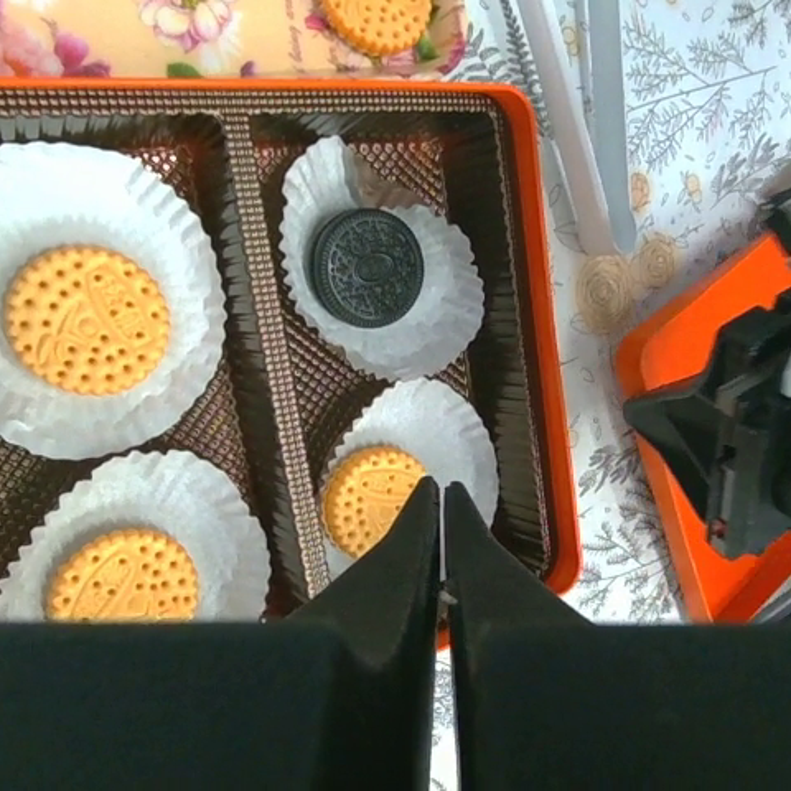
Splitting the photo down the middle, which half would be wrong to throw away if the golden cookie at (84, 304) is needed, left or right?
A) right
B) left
B
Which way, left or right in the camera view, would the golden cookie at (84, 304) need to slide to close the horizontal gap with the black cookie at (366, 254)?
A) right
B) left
A
